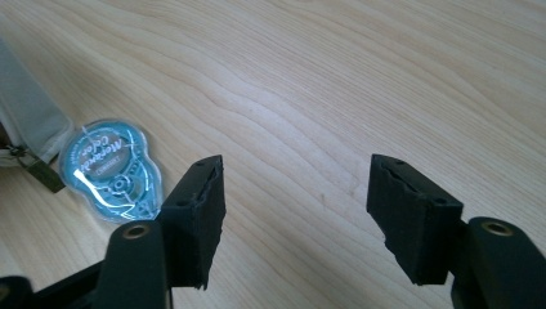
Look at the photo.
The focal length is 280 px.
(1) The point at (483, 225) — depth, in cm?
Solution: Depth: 6.7cm.
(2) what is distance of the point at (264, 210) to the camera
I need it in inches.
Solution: 6.3in.
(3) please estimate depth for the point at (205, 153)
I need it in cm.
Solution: Its depth is about 17.9cm.
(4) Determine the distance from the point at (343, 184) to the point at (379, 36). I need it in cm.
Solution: About 12.7cm.
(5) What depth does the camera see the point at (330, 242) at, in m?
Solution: It's 0.151m away.
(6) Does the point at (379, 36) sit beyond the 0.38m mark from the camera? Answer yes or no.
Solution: No.
